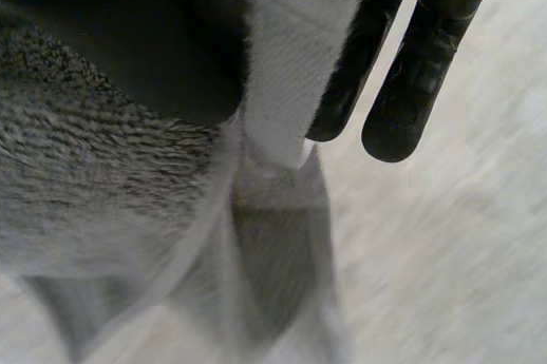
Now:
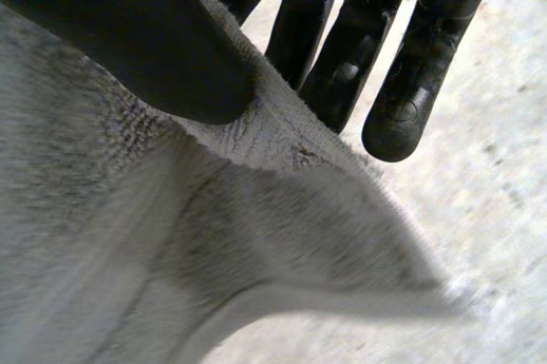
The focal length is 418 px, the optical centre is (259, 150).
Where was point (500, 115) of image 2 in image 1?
out of view
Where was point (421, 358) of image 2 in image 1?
out of view
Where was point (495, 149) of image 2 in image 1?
out of view
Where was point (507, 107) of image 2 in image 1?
out of view
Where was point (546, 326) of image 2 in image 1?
out of view
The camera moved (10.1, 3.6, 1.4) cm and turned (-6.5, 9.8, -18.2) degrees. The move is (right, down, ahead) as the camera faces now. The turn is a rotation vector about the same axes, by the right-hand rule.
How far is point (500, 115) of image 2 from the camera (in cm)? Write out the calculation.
In image 1: out of view, so can't triangulate
Depth by eye ≈ 64.2 cm
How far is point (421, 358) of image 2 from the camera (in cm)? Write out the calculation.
In image 1: out of view, so can't triangulate
Depth by eye ≈ 53.4 cm
